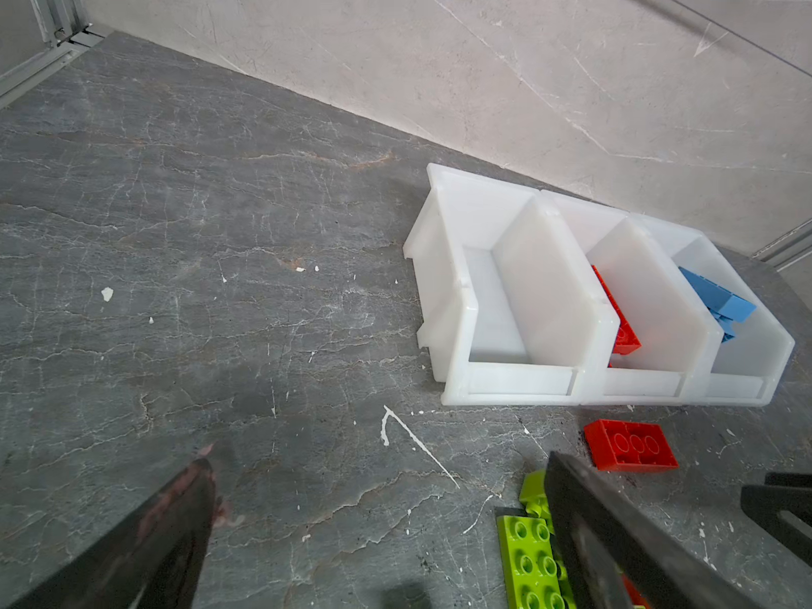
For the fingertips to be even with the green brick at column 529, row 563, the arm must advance 5.2 cm.
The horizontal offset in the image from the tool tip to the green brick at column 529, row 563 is 8.8 cm to the right.
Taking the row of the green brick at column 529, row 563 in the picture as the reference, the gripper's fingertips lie above it.
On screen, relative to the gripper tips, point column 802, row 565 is lower.
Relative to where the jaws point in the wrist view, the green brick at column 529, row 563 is 14.3 cm down.
